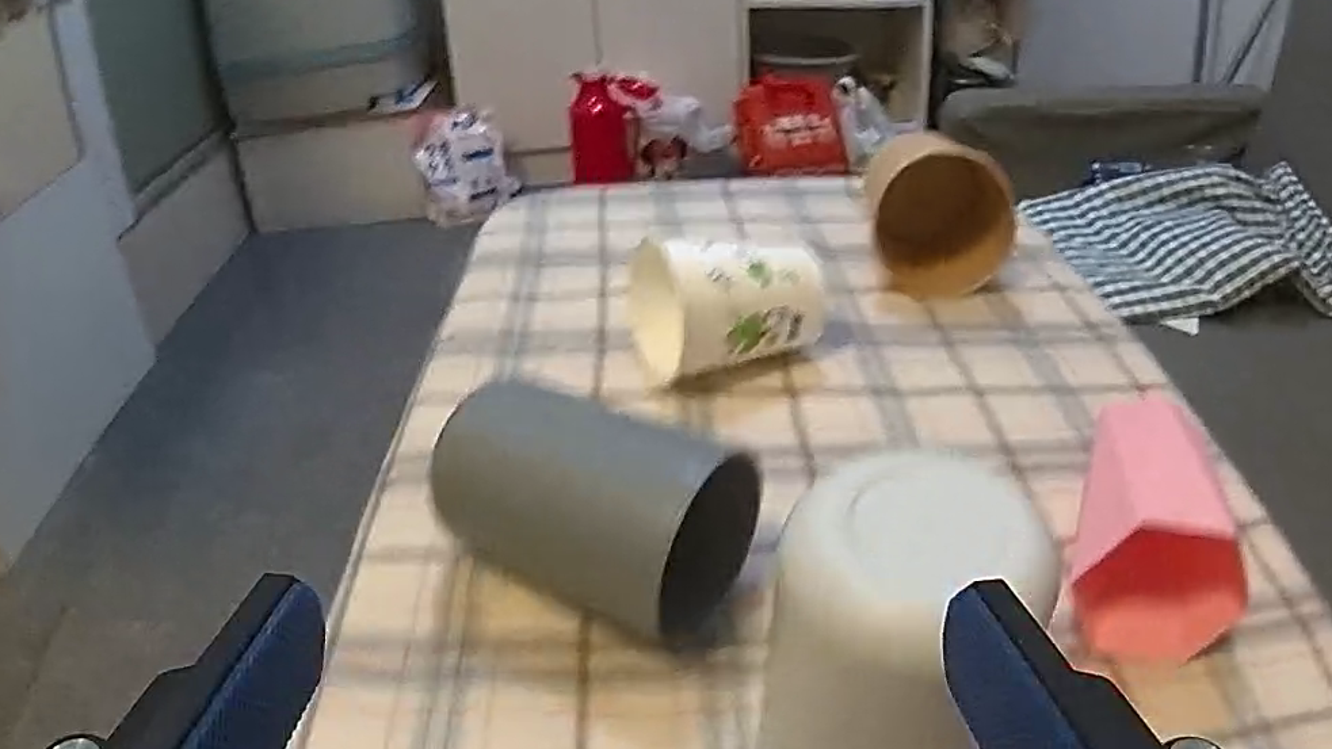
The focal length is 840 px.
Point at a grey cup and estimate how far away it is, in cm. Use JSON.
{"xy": [621, 515], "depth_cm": 24.9}
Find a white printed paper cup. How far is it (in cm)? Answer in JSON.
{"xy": [703, 306], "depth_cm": 37.7}
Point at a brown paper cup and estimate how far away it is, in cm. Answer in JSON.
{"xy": [937, 197], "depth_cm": 49.8}
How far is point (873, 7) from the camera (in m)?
2.007
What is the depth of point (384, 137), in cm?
189.4
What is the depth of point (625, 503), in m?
0.250
